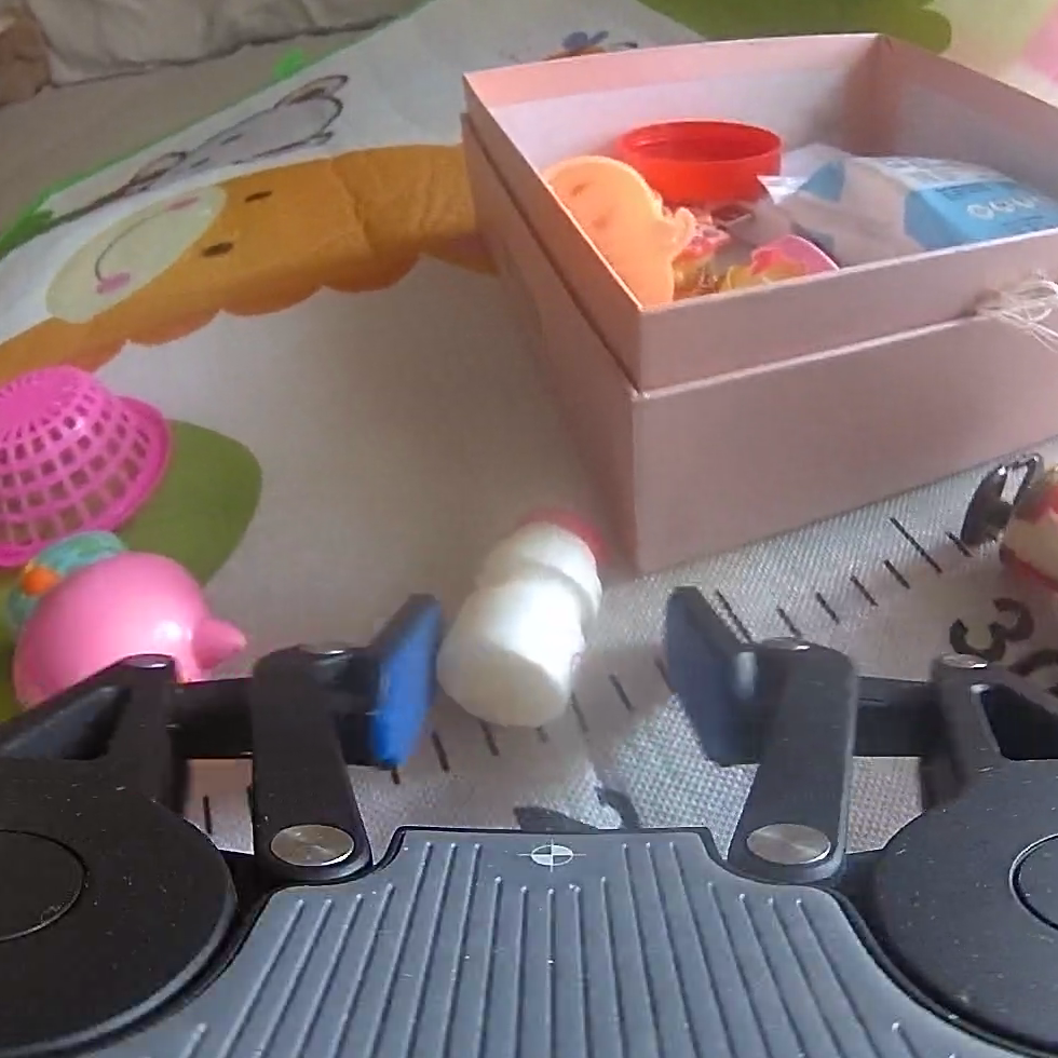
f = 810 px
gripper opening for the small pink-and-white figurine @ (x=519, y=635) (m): 0.024
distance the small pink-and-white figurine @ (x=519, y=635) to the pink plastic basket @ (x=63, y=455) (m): 0.149
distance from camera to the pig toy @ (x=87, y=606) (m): 0.141
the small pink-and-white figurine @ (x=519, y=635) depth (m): 0.143
